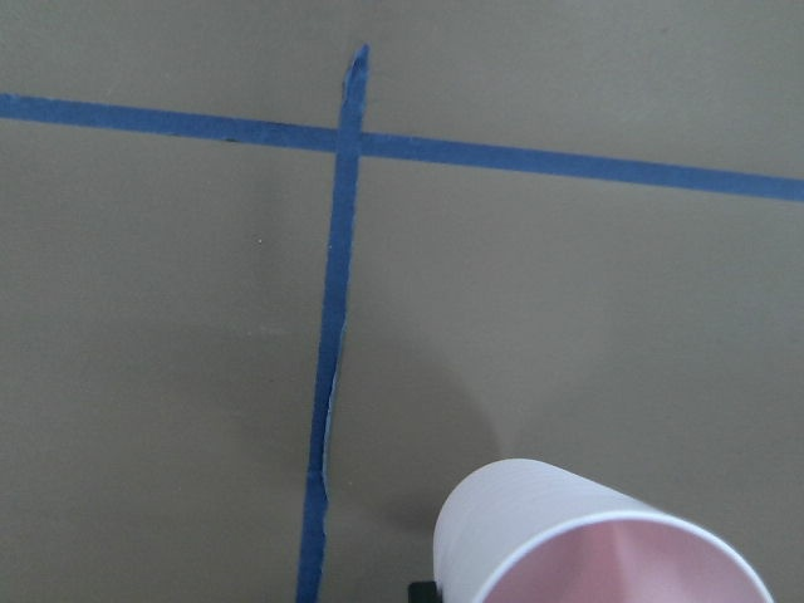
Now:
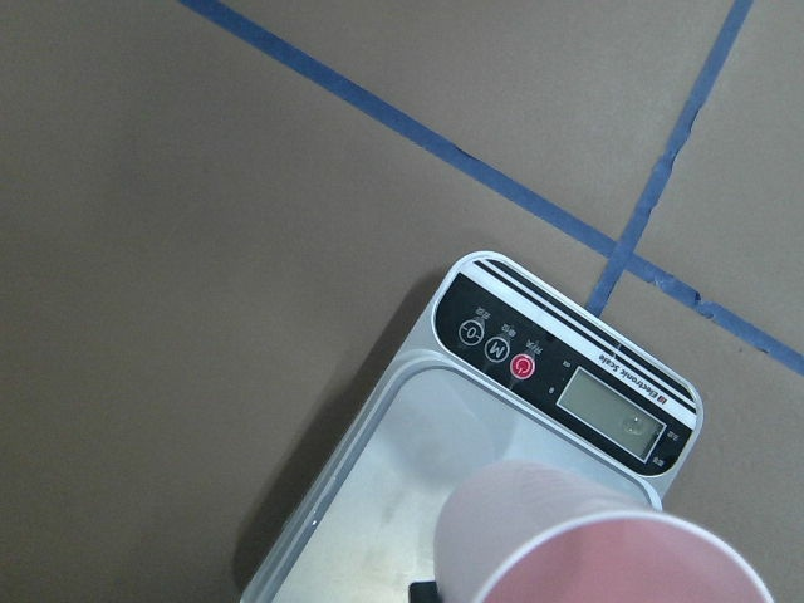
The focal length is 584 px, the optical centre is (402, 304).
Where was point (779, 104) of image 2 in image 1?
out of view
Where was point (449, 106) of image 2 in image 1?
out of view
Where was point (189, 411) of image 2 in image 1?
out of view
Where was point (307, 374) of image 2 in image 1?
out of view
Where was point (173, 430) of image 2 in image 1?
out of view
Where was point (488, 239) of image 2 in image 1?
out of view
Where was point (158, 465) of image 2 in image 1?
out of view
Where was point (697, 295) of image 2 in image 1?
out of view
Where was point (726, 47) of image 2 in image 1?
out of view
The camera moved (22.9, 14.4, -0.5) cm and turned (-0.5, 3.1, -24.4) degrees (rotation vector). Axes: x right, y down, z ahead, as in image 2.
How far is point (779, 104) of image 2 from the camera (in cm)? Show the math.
In image 1: out of view, so can't triangulate
Depth: about 31.1 cm
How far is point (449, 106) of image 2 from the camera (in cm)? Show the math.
In image 1: out of view, so can't triangulate
Depth: about 28.5 cm
